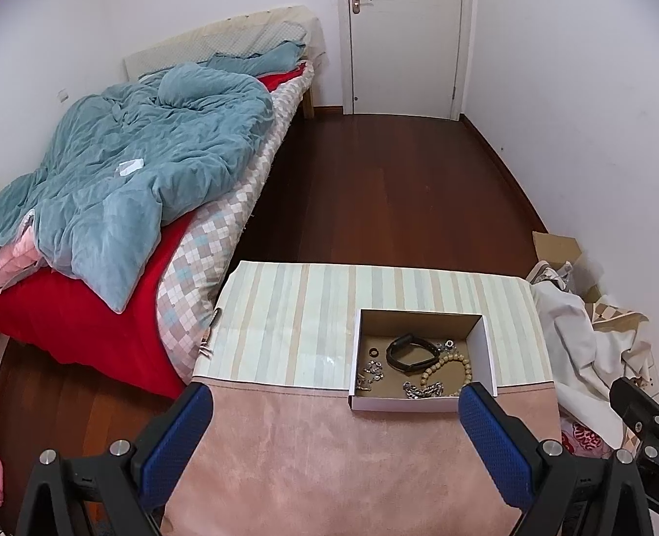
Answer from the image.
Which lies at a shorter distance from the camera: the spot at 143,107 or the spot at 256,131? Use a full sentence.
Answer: The nearer to the camera, of the spot at 143,107 and the spot at 256,131, is the spot at 256,131.
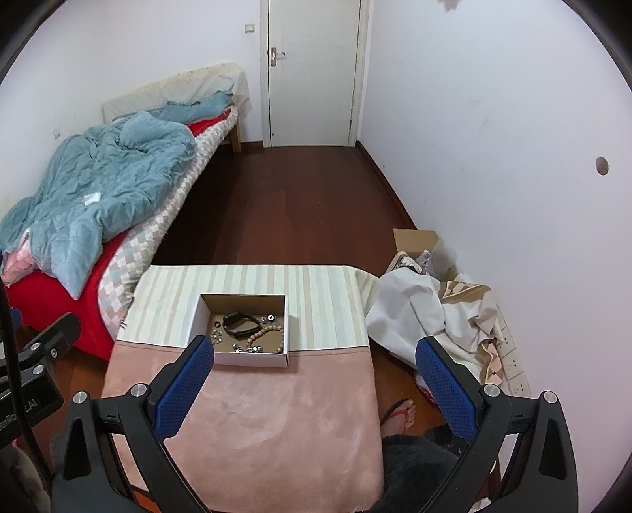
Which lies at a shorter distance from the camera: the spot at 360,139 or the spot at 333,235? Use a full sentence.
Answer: The nearer to the camera, of the spot at 360,139 and the spot at 333,235, is the spot at 333,235.
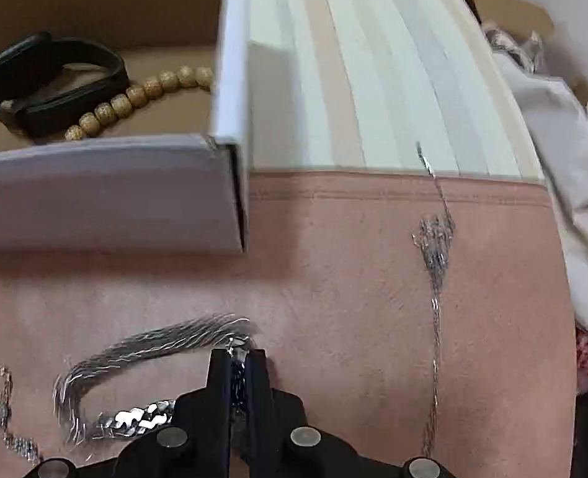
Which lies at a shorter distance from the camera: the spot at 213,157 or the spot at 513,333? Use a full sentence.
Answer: The nearer to the camera, of the spot at 213,157 and the spot at 513,333, is the spot at 213,157.
